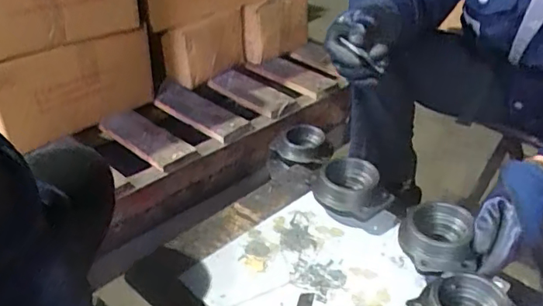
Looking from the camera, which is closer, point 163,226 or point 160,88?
point 163,226

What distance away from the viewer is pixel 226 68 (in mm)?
1449

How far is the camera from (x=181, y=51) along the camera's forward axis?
4.232 feet

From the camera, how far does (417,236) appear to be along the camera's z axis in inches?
26.82

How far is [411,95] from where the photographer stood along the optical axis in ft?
3.509

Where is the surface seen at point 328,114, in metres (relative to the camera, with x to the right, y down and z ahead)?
(0.144, -0.097, 1.338)

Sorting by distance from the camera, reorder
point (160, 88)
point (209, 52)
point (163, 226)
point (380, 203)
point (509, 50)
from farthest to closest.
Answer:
1. point (209, 52)
2. point (160, 88)
3. point (163, 226)
4. point (509, 50)
5. point (380, 203)

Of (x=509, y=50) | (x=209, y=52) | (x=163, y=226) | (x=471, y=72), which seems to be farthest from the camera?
(x=209, y=52)

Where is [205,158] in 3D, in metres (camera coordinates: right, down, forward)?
(-0.149, 0.011, 1.206)

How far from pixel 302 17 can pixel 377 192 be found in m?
0.814

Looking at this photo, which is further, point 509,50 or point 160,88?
point 160,88

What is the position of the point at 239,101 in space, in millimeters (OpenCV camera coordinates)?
(-82, -132, 1353)

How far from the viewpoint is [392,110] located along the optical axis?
1.086 m

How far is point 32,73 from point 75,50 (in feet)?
0.347

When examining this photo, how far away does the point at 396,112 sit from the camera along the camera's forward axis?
1.080 metres

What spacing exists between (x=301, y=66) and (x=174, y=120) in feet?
1.315

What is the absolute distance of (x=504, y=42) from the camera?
2.745 ft

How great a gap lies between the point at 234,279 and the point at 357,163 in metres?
0.262

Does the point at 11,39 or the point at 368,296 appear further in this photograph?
the point at 11,39

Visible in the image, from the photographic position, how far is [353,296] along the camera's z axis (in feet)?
2.168

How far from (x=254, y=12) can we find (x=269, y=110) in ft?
0.997

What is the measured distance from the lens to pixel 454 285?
0.619 m

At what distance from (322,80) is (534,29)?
2.187 ft
